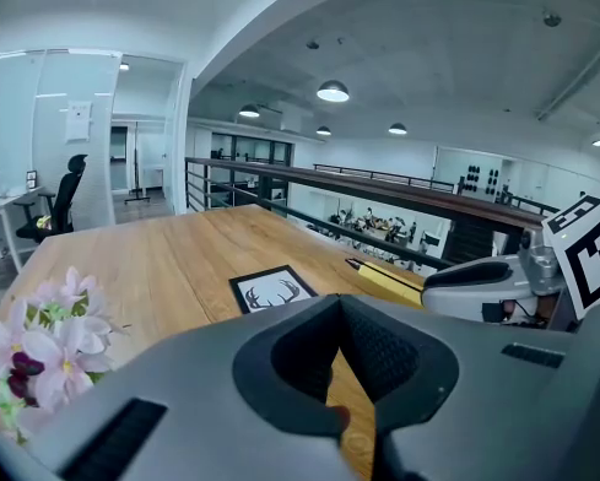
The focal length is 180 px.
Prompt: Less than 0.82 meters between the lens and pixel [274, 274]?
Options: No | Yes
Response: Yes

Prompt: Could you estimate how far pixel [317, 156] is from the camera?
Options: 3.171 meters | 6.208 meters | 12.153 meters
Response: 6.208 meters

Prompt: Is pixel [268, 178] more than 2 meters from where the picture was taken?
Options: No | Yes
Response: No

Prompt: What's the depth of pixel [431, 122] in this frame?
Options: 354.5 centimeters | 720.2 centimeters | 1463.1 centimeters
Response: 354.5 centimeters

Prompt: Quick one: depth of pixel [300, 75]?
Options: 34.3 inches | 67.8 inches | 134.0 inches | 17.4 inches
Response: 134.0 inches

